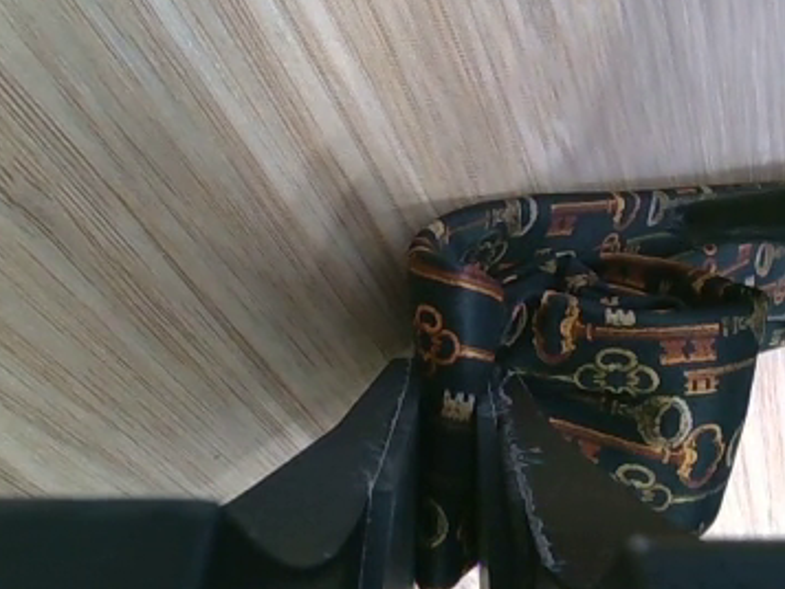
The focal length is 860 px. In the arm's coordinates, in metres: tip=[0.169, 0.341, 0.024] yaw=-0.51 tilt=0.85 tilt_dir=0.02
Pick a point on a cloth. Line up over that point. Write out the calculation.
Cloth: at (632, 324)
Going straight down, the gripper lands at: (396, 351)
Gap right in the picture ≈ 0.032 m
Gap up in the picture ≈ 0.005 m
Picture right, in the arm's axes = (cos(yaw), sin(yaw)) = (cos(-0.51), sin(-0.51)) = (0.873, -0.488)
Picture up, in the arm's axes = (-sin(yaw), cos(yaw)) = (0.488, 0.873)
Move = gap right · picture right + gap up · picture up = 0.032 · (0.873, -0.488) + 0.005 · (0.488, 0.873) = (0.030, -0.011) m
Goal = tip + move = (0.169, 0.341) + (0.030, -0.011) = (0.199, 0.330) m
Length of the move = √(0.030² + (-0.011)²) = 0.032 m
Already lined up (within 0.02 m)? 0.032 ≥ 0.02, so no
